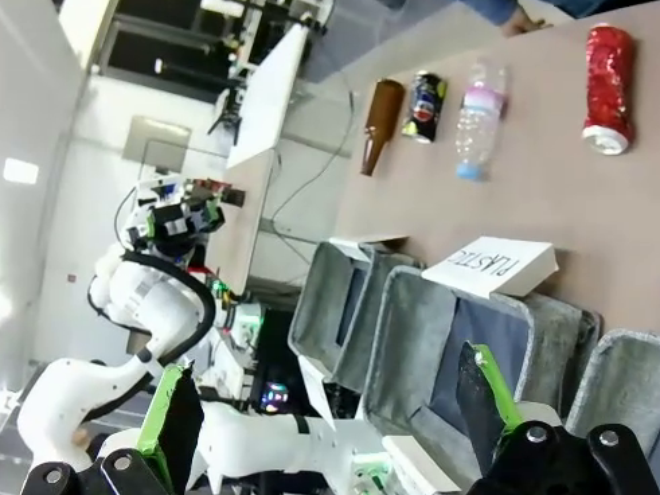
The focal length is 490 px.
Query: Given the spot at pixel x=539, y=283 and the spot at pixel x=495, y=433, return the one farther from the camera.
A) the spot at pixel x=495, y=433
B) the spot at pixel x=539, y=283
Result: B) the spot at pixel x=539, y=283
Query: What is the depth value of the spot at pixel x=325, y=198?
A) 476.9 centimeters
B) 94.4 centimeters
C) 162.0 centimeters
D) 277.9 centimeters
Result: D) 277.9 centimeters
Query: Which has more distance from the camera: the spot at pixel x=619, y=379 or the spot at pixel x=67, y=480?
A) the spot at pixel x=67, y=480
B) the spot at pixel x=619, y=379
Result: B) the spot at pixel x=619, y=379
